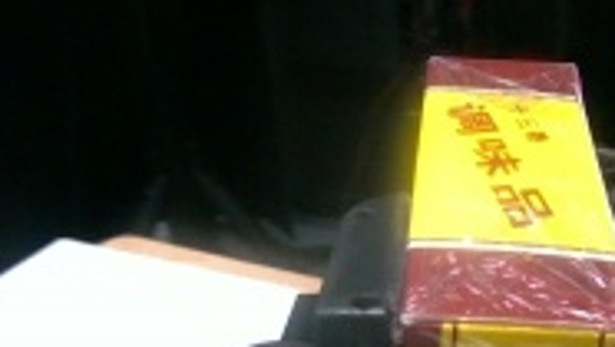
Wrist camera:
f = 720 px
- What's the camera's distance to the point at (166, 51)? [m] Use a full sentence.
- The picture puts the point at (166, 51) at a depth of 1.64 m.
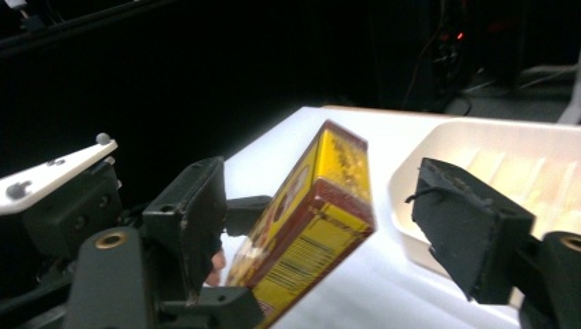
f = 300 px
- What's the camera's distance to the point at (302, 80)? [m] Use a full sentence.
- The picture puts the point at (302, 80) at a depth of 1.62 m.
